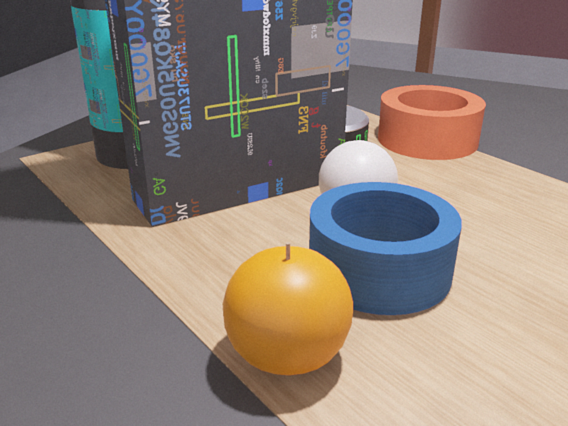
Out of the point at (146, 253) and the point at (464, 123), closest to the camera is the point at (146, 253).
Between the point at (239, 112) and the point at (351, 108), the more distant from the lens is the point at (351, 108).
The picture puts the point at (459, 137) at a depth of 608 millimetres.
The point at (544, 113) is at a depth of 752 millimetres.
